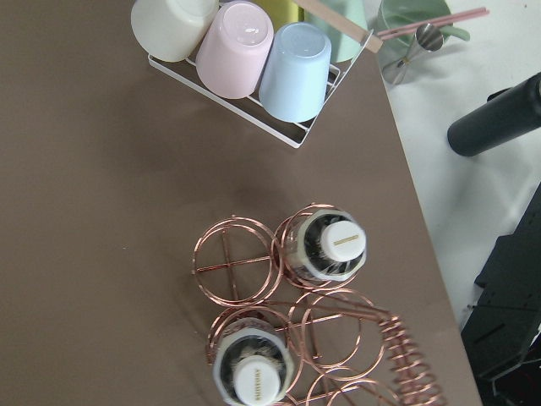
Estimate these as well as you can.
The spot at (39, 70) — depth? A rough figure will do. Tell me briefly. The spot at (39, 70) sits about 49 centimetres away.
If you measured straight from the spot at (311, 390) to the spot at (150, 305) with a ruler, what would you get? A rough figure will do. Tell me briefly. 22 centimetres or so.
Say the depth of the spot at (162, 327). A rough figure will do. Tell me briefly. 46 centimetres or so.
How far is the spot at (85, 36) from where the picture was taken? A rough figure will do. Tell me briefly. Somewhere near 51 centimetres.
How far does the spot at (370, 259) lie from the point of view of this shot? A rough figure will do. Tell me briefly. Roughly 53 centimetres from the viewpoint.
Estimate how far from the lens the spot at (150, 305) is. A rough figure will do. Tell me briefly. 46 centimetres or so.
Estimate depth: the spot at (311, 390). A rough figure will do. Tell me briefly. I'd estimate 48 centimetres.
